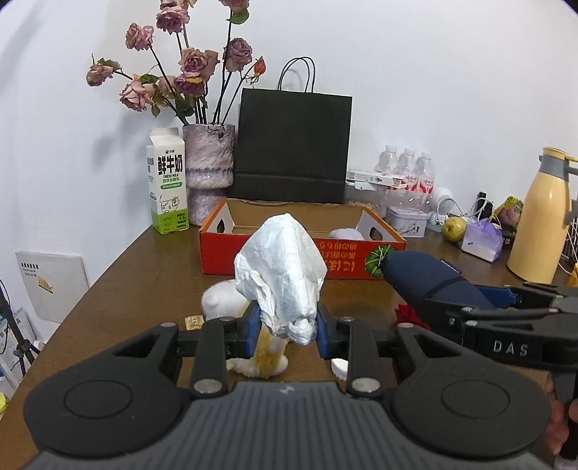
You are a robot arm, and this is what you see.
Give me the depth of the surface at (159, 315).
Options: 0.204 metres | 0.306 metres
0.306 metres

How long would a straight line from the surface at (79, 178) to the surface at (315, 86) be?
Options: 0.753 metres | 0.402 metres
0.753 metres

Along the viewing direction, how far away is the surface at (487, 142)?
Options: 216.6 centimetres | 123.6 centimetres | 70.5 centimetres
70.5 centimetres

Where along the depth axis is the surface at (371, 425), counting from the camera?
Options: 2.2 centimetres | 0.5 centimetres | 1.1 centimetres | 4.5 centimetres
4.5 centimetres

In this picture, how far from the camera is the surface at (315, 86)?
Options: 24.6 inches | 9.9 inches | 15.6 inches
24.6 inches

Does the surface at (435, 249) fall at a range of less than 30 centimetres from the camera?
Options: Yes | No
No

